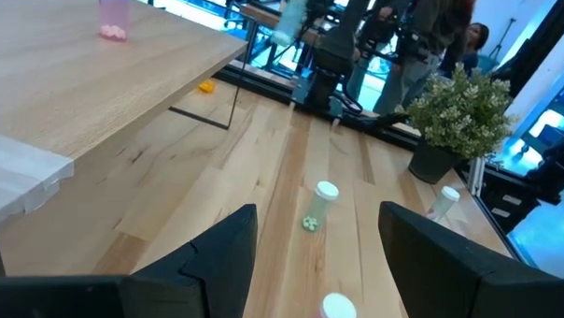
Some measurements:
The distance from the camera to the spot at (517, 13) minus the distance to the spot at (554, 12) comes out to 3500 millimetres.
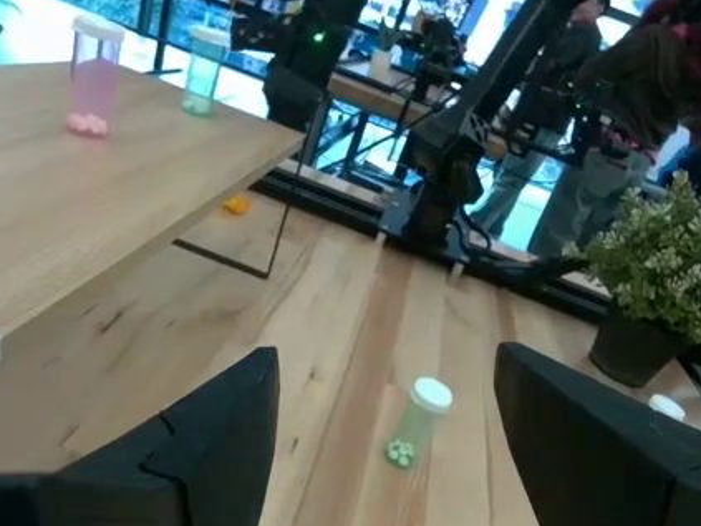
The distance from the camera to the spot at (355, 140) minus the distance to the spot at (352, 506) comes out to 2640 millimetres.
